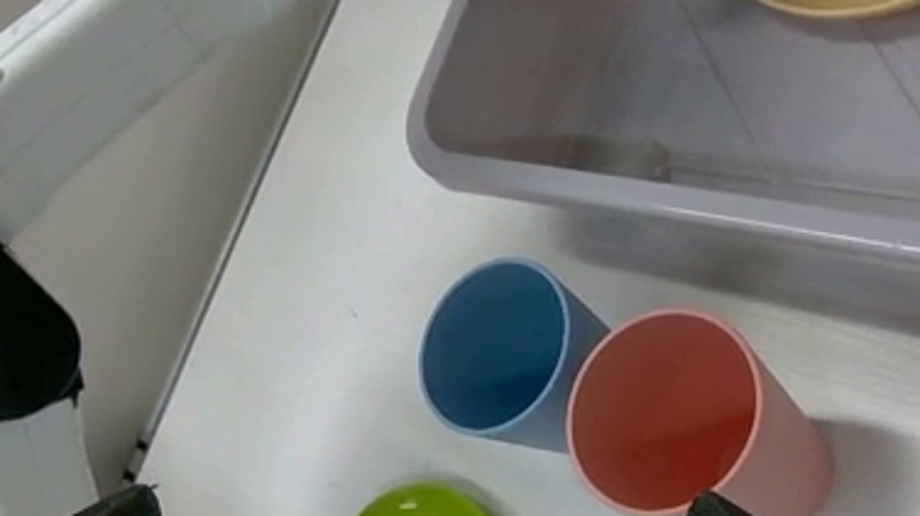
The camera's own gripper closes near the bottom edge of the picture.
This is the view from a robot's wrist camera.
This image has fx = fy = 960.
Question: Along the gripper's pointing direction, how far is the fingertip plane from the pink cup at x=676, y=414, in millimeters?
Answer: About 201 millimeters along the axis.

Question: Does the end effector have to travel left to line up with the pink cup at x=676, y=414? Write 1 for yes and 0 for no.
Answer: 0

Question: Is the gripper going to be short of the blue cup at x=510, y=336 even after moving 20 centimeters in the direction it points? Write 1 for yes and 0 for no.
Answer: 1

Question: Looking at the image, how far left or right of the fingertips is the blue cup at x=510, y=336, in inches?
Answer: About 1.2 inches right.

